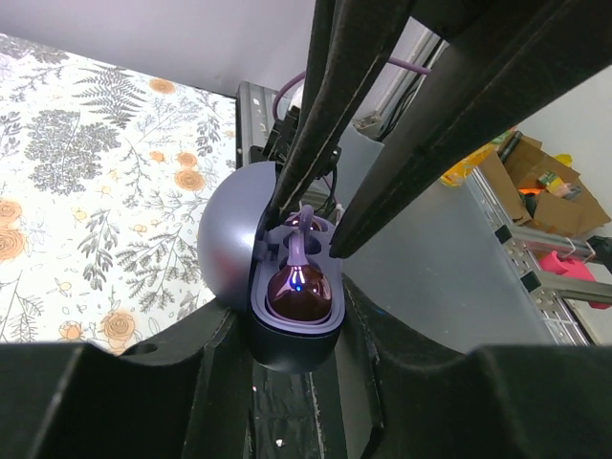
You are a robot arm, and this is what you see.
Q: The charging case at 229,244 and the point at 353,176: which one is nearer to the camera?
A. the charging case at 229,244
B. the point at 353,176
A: A
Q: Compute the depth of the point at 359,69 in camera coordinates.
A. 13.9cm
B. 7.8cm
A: B
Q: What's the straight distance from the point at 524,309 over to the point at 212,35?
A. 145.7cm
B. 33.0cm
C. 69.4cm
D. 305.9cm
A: C
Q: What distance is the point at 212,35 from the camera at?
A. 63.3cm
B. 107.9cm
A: A
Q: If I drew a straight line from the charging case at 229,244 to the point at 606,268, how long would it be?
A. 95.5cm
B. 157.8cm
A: A
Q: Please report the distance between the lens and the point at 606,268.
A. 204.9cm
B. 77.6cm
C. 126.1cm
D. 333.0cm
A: B
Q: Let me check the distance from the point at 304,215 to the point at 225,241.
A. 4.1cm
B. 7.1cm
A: A
